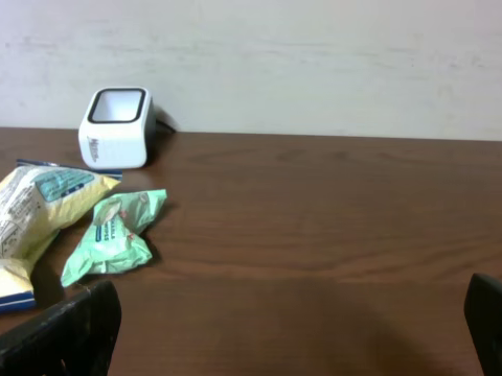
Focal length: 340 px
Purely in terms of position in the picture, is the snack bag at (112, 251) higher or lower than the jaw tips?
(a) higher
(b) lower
(a) higher

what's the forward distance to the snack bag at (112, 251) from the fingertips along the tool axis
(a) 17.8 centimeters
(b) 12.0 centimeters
(a) 17.8 centimeters

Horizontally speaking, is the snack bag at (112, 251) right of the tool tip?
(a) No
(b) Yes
(a) No

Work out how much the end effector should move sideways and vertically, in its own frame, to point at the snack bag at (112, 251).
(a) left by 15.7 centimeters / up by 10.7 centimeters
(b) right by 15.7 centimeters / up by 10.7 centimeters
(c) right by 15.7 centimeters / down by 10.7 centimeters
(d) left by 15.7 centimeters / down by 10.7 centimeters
(d) left by 15.7 centimeters / down by 10.7 centimeters

